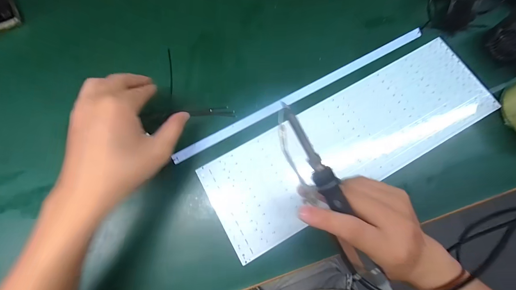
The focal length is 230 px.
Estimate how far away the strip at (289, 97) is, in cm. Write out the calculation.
Opposite edges: (172, 160), (421, 31)
Physical size ≈ 39.4 cm
Size in pixels = √((421 − 172)² + (160 − 31)²) = 280 px
Distance = focal length × physical size / size in pixels = 230 × 39.4 / 280 = 32.4 cm
